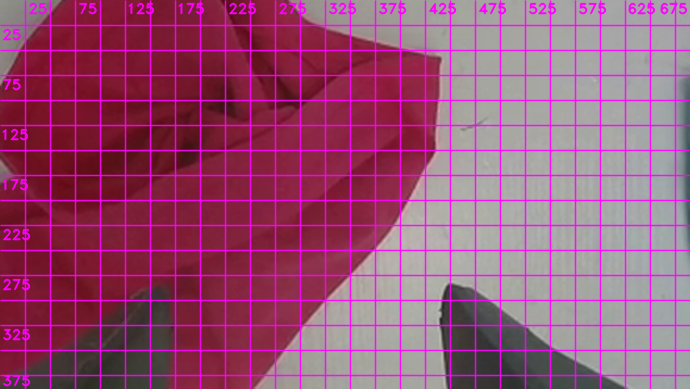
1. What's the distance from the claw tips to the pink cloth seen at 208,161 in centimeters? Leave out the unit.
18.3
